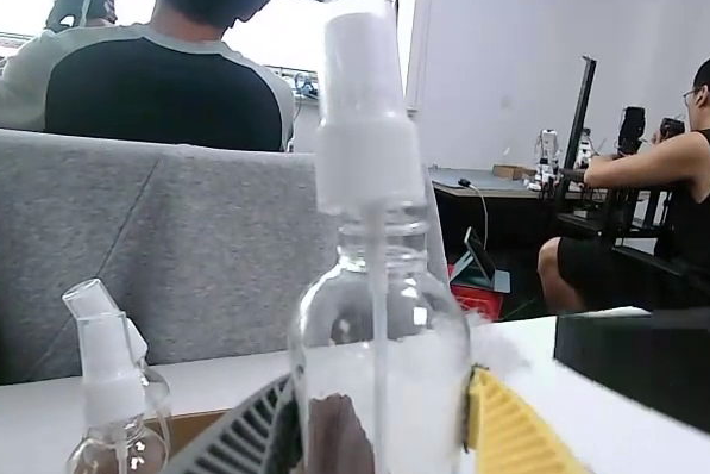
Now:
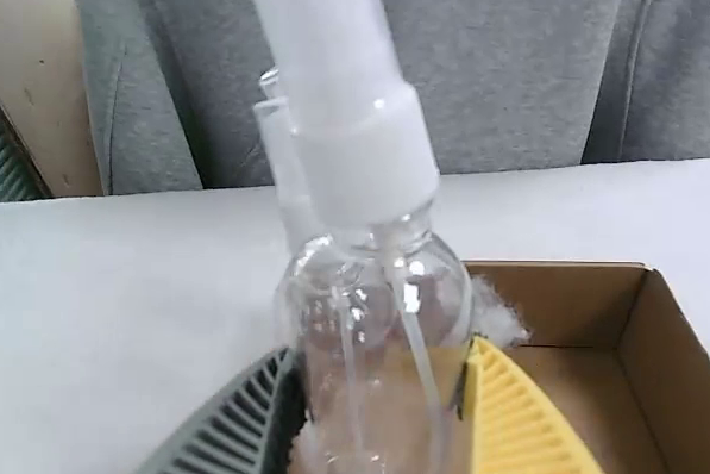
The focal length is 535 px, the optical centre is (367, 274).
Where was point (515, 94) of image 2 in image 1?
[273, 295]
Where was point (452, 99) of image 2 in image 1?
[224, 300]
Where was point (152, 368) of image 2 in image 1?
out of view
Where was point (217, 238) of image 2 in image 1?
[4, 432]
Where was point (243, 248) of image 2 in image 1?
[30, 438]
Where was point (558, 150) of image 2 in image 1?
hidden
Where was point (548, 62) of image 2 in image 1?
[294, 273]
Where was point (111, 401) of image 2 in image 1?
out of view
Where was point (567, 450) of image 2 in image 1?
on the gripper
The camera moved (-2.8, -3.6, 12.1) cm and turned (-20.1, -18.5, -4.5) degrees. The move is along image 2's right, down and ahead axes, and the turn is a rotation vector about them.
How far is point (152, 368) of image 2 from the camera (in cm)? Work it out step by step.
Match in image 1: out of view, so can't triangulate
Estimated depth ≈ 32.5 cm
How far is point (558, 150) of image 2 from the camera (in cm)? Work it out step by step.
Match in image 1: hidden, so can't triangulate
Estimated depth ≈ 47.3 cm
